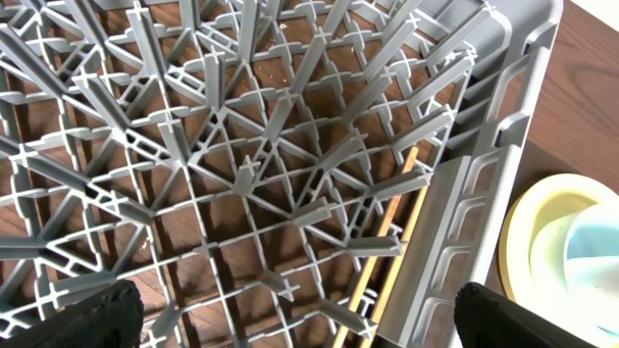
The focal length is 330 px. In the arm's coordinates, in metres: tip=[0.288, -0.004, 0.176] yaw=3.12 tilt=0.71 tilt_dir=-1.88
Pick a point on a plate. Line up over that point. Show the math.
Plate: at (519, 242)
Spot straight below the gripper: (239, 273)
Error right in the picture: about 0.264 m
Error up in the picture: about 0.031 m
Picture right, in the arm's axes = (cos(yaw), sin(yaw)) = (cos(3.12), sin(3.12)) = (-1.000, 0.022)
Picture up, in the arm's axes = (-sin(yaw), cos(yaw)) = (-0.022, -1.000)
Move = error right * picture right + error up * picture up = 0.264 * (-1.000, 0.022) + 0.031 * (-0.022, -1.000) = (-0.265, -0.025) m
Target = tip + move = (0.288, -0.004) + (-0.265, -0.025) = (0.023, -0.029) m
Length of the move = sqrt((-0.265)^2 + (-0.025)^2) = 0.266 m
Lined up to begin with (within 0.02 m)? 0.266 >= 0.02, so no
